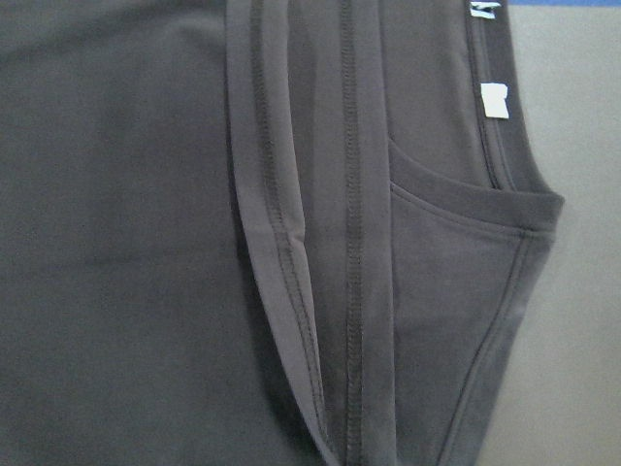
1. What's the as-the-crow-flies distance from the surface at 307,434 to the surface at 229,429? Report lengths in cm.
Just about 3.4cm.
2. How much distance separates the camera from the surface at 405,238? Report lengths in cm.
Around 21.5cm.
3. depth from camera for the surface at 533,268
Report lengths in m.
0.209m.
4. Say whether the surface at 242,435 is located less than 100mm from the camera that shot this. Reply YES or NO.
NO
